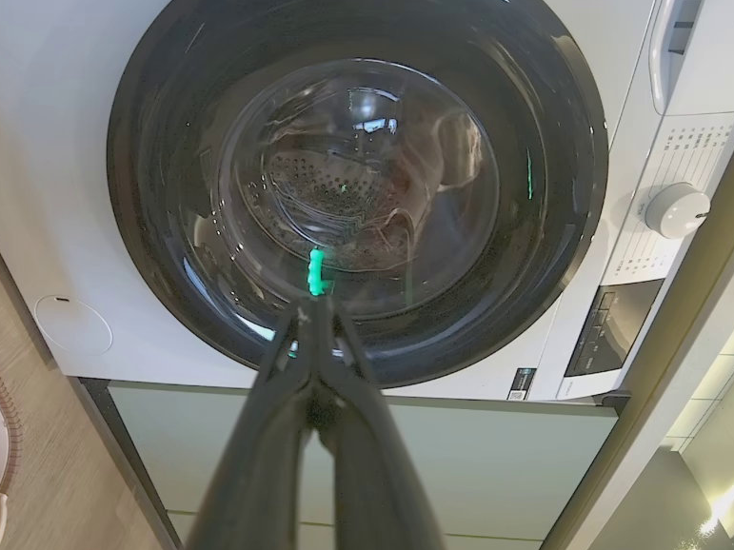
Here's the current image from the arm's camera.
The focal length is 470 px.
**Question:** Tell me which of the spot at (x=33, y=382) and the spot at (x=514, y=129) sits nearer to the lens. Use a full sentence.
**Answer:** Between the spot at (x=514, y=129) and the spot at (x=33, y=382), the nearer to the camera turns out to be the spot at (x=514, y=129).

**Question:** If you measured from the camera, would the spot at (x=468, y=334) or the spot at (x=237, y=160) be closer? Use a full sentence.
**Answer:** When the spot at (x=468, y=334) and the spot at (x=237, y=160) are compared by distance to the camera, the closer is the spot at (x=237, y=160).

**Question:** which one is more distant the spot at (x=150, y=138) or the spot at (x=591, y=253)
Use a full sentence.
**Answer:** Of the spot at (x=150, y=138) and the spot at (x=591, y=253), the more distant from the viewpoint is the spot at (x=591, y=253).

**Question:** If I'm looking through this camera, how far away is the spot at (x=692, y=245)? Use a full sentence.
**Answer:** From the viewpoint of this photo, the spot at (x=692, y=245) is 527 millimeters away.

